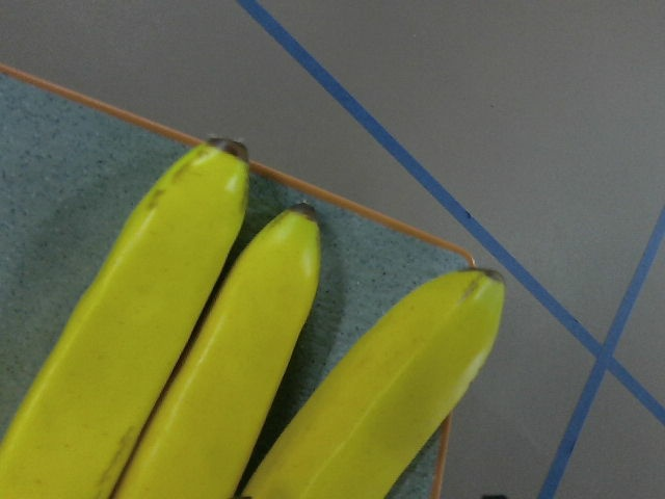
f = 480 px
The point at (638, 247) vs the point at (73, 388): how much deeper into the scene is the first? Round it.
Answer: 21 cm.
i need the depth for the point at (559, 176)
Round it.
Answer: 34 cm.
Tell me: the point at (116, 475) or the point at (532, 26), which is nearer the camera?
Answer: The point at (116, 475).
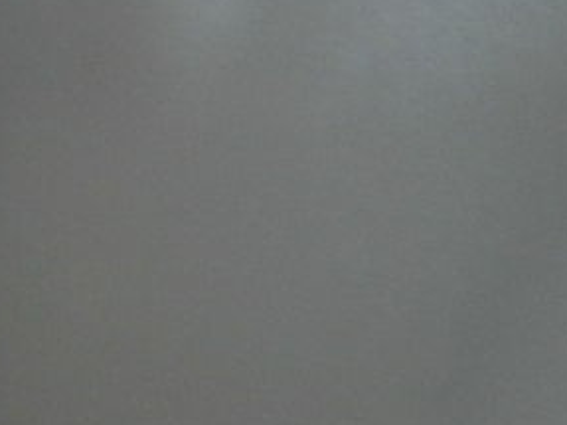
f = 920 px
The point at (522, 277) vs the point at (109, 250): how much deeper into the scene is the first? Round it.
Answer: 5 cm.
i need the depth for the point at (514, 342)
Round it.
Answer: 37 cm.
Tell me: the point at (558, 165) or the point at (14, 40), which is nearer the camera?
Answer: The point at (14, 40).
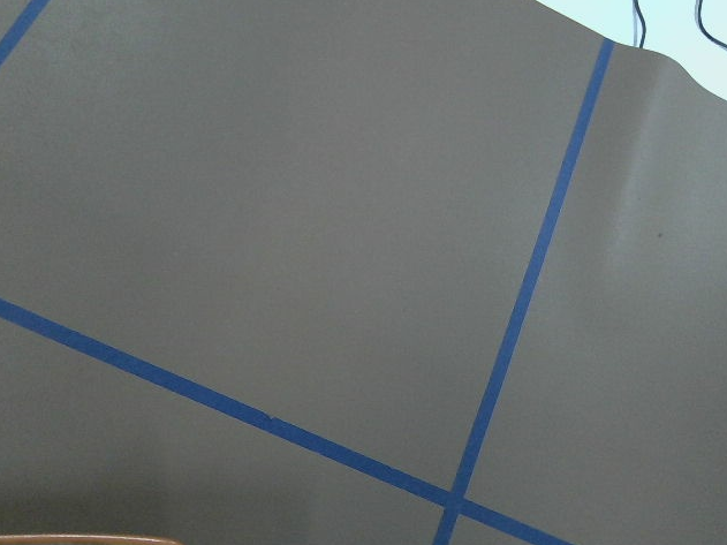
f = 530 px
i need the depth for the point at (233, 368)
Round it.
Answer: 34 cm.
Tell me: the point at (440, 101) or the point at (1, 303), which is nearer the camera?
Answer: The point at (1, 303).
